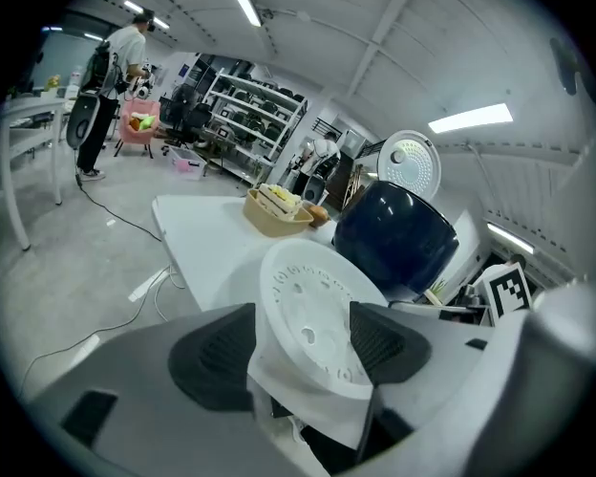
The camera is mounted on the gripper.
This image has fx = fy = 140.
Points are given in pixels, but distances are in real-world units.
The point at (336, 297) lies at a distance from the point at (246, 162) of about three hundred seventy-two centimetres.
In the real scene, the point at (183, 282) and the point at (347, 256) are separated by twenty-seven centimetres, point to point.
Subtracting the depth of the point at (183, 282) from that of the point at (200, 184) gives one hundred sixty-seven centimetres.
Of the point at (336, 297) and the point at (266, 104), nearest the camera position is the point at (336, 297).
Comparing the point at (246, 162) with the point at (347, 256), the nearer to the camera is the point at (347, 256).
The z-distance from the camera to the point at (187, 230) is sixteen centimetres.
